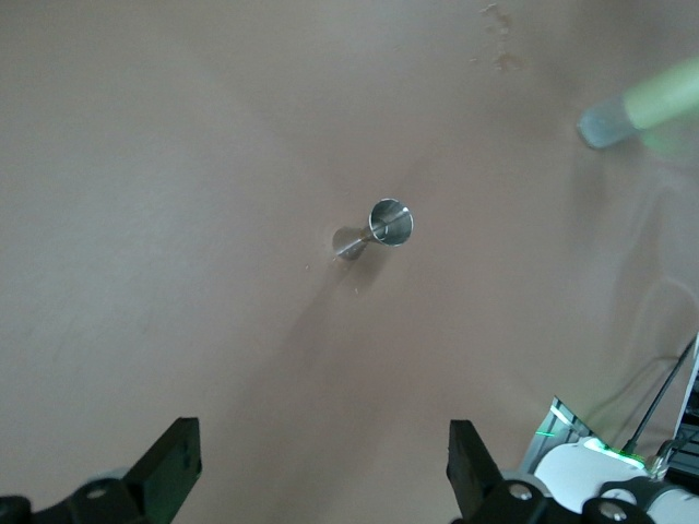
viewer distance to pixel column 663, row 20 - 34 inches
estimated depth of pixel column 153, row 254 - 17 inches
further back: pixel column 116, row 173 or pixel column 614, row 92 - Pixel column 614, row 92
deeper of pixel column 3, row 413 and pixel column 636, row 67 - Pixel column 636, row 67
